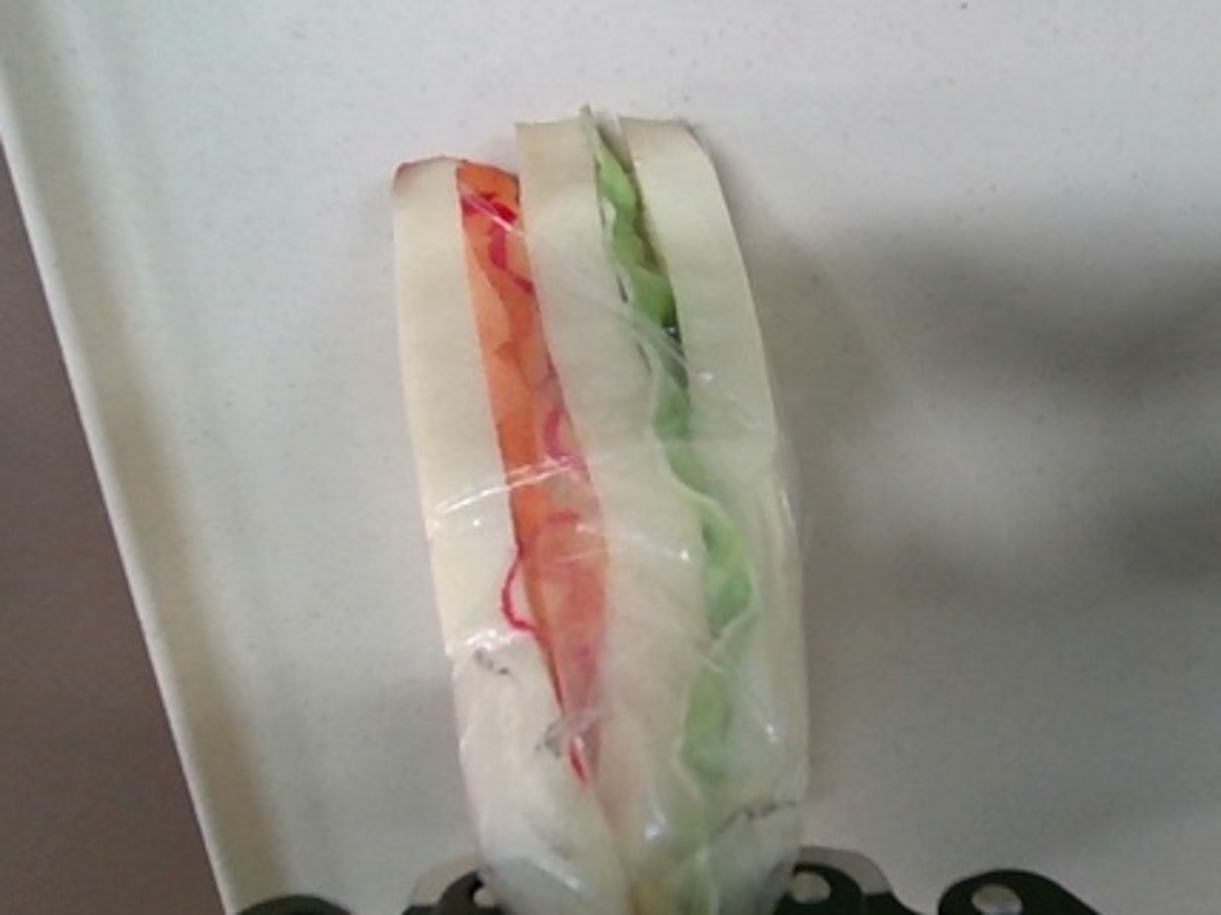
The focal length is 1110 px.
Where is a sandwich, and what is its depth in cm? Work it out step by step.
Position in the image: (606, 554)
Endpoints: (440, 616), (798, 561)
Apparent size = √((798 − 440)² + (616 − 561)²) = 362 px
Physical size ≈ 4.2 cm
Distance = focal length × physical size / apparent size = 1110 × 4.2 / 362 = 12.9 cm
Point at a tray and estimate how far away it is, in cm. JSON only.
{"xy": [1091, 69], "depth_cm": 17.5}
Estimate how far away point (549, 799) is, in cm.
11.7
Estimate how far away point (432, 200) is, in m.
0.16
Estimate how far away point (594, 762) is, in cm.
11.8
